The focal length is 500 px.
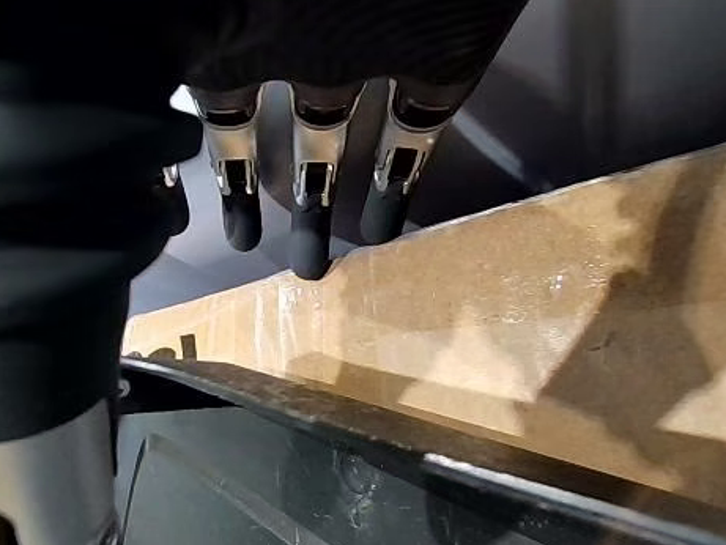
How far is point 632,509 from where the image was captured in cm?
8.0

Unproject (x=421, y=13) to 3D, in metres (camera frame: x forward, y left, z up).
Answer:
(0.069, -0.007, 0.034)

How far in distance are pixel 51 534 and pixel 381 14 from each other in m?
0.08

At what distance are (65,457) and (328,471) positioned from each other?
7.8 cm

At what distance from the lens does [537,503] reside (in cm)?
8.9

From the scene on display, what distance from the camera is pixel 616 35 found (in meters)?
0.12

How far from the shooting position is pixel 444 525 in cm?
10.2

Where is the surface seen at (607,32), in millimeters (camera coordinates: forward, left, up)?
(116, -50, 50)

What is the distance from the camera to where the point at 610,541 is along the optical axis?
0.08m

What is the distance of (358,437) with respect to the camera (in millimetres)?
113

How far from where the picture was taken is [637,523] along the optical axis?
77mm

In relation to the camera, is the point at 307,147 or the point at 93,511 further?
the point at 307,147

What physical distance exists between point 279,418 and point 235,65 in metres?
0.09

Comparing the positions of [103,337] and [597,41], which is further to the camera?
[597,41]

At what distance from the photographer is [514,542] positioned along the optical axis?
0.300ft

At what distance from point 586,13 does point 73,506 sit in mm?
133

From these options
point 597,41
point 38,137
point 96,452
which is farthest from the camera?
point 597,41

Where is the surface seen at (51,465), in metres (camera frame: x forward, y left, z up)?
(0.059, 0.041, -0.025)

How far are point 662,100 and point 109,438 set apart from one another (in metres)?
0.13

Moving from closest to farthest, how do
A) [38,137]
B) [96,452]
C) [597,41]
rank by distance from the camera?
[38,137], [96,452], [597,41]

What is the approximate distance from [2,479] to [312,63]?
0.07 m

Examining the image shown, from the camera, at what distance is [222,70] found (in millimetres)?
75
